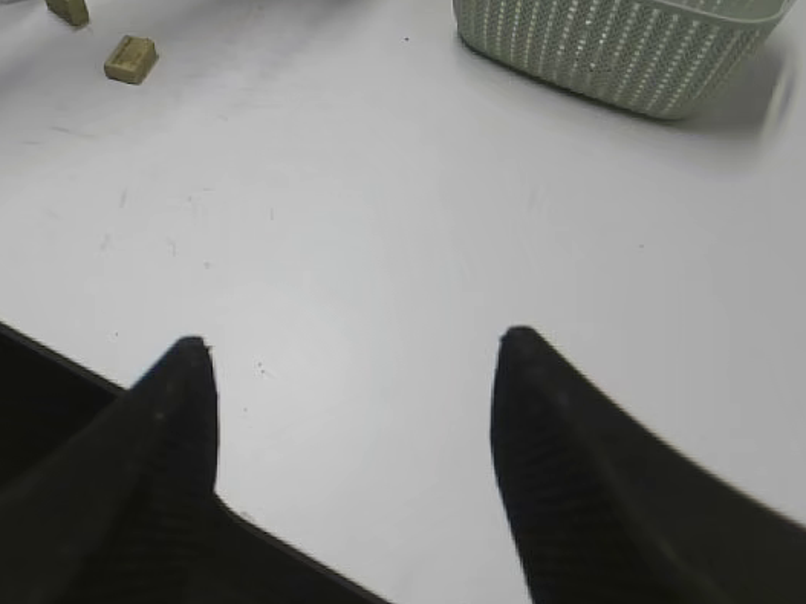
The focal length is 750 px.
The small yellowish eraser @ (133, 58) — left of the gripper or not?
Yes.
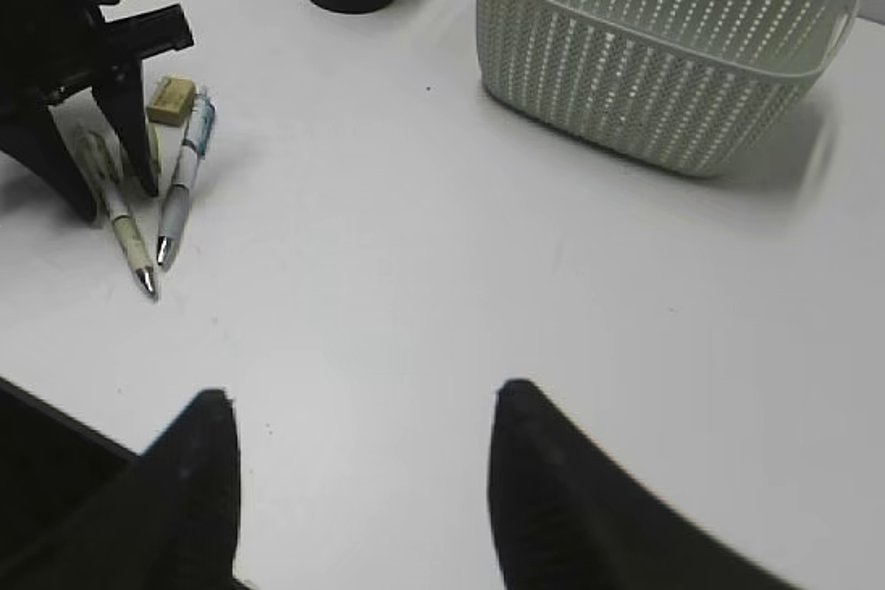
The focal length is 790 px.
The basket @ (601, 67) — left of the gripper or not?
No.
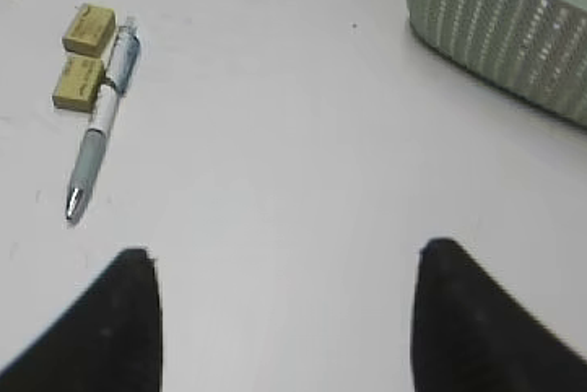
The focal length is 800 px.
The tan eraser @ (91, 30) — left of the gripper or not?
Yes.
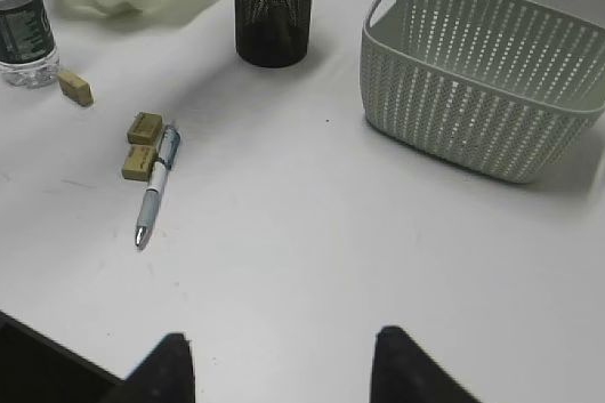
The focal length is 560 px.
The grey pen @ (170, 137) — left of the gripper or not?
Yes.
